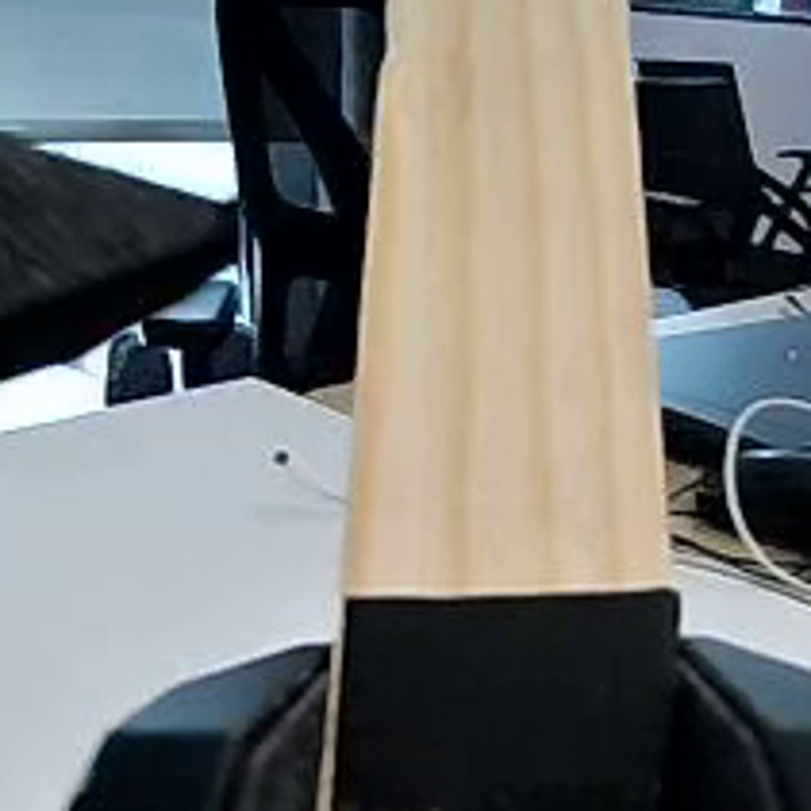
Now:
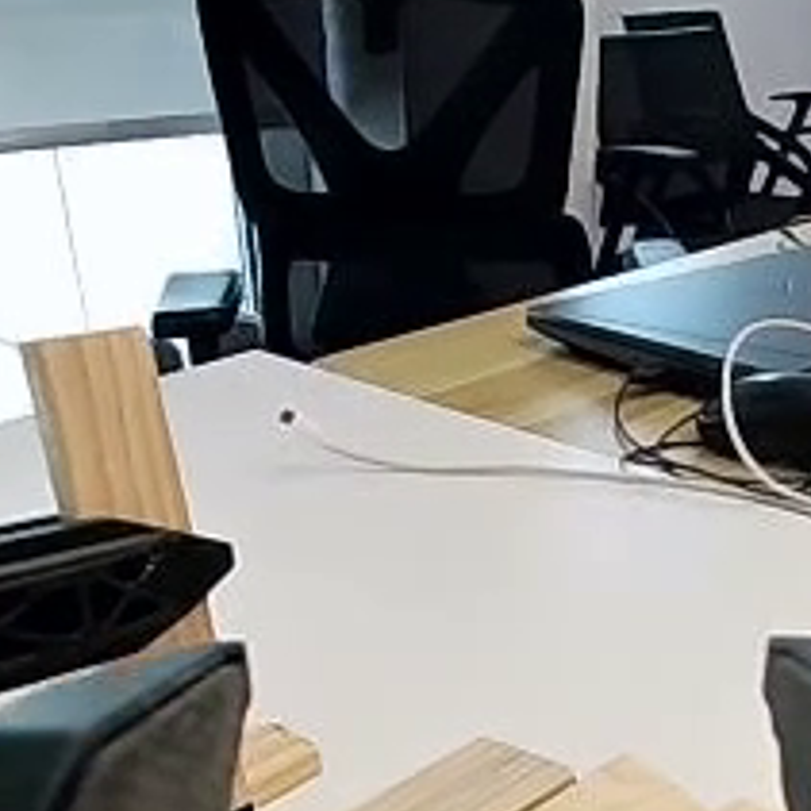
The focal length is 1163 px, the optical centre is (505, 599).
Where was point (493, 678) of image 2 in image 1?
hidden
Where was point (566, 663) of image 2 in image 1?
hidden
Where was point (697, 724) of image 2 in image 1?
out of view
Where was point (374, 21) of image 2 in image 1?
hidden
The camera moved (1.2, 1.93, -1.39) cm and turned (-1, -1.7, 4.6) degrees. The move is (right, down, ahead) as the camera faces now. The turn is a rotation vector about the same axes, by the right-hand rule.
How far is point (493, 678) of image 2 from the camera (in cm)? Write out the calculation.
Same point in image 1: hidden, so can't triangulate
Depth by eye ≈ 41.3 cm
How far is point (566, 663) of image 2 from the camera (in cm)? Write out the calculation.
Same point in image 1: hidden, so can't triangulate
Depth by eye ≈ 42.1 cm
